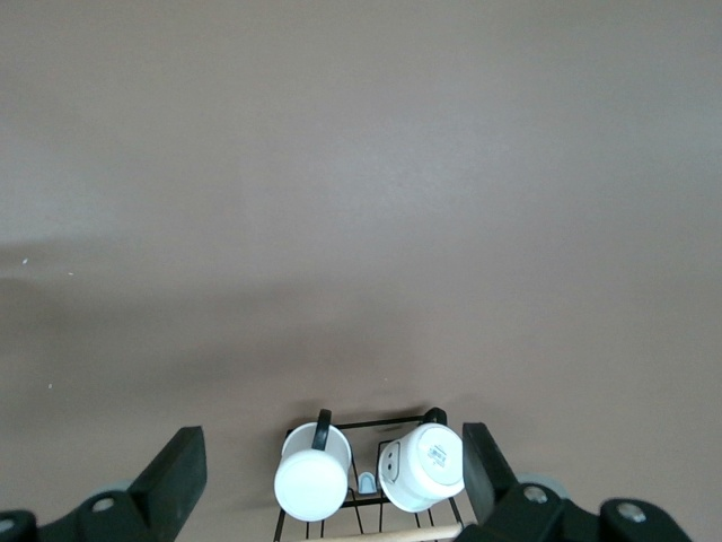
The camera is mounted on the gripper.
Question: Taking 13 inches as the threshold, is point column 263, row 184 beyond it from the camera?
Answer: Yes

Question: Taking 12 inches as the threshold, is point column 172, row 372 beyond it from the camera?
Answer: Yes

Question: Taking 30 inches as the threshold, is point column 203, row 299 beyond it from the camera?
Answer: No

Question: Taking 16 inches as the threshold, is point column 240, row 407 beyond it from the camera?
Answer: Yes

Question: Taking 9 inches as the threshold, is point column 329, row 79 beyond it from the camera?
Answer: Yes

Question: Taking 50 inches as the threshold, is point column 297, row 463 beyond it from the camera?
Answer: No

